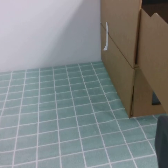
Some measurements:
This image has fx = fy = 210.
Prompt: Checking: how far is the spot at <85, 92> from my camera right now?
Response: The camera is 64.9 cm from the spot at <85, 92>.

Prompt: Based on this photo, what's the distance between the shoe box located at <120, 28> and the spot at <135, 45>?
Response: 10.4 cm or so.

Prompt: What is the distance between the camera and the shoe box located at <120, 28>?
Response: Close to 50.9 cm.

Prompt: depth from camera for the spot at <43, 126>
Response: Maybe 53.6 cm.

Prompt: Checking: how far is the spot at <49, 122> from my camera right now?
Response: Roughly 54.8 cm.

Prompt: Which is at less depth: the spot at <135, 45> or the spot at <38, 116>?
Response: I'd say the spot at <135, 45>.

